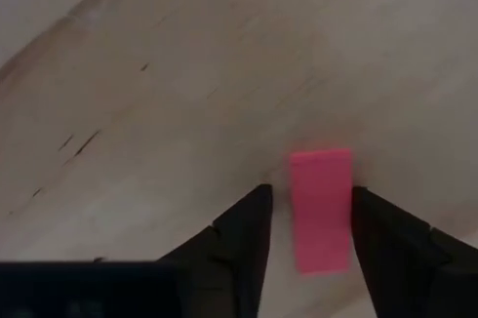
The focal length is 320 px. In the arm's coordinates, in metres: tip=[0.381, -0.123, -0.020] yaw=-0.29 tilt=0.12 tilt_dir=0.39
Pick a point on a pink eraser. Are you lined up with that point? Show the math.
Pink eraser: at (319, 209)
Going straight down, the gripper lands at: (314, 202)
Gap right in the image: about 0.000 m
Gap up in the image: about 0.003 m
Image right, in the arm's axes = (cos(yaw), sin(yaw)) = (cos(-0.29), sin(-0.29)) = (0.958, -0.286)
Image up, in the arm's axes = (-sin(yaw), cos(yaw)) = (0.286, 0.958)
Move = gap right * image right + gap up * image up = 0.000 * (0.958, -0.286) + 0.003 * (0.286, 0.958) = (0.001, 0.003) m
New position = tip + move = (0.381, -0.123) + (0.001, 0.003) = (0.382, -0.120) m
Length of the move = sqrt(0.001^2 + 0.003^2) = 0.003 m
Lined up (within 0.02 m)? 0.003 < 0.02, so yes
